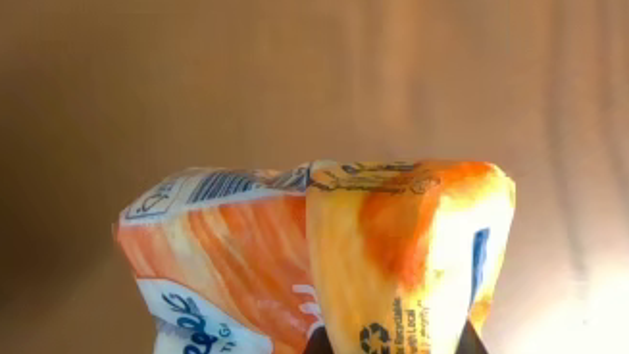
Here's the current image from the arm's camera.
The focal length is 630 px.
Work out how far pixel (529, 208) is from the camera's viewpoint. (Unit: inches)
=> Depth: 9.3 inches.
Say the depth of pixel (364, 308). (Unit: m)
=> 0.074 meters or so.
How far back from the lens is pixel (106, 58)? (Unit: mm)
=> Around 220 millimeters.
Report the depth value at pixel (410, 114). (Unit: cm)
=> Estimated at 23.3 centimeters.
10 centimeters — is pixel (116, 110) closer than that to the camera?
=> No.
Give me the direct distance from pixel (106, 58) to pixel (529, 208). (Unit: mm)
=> Just about 164 millimeters.
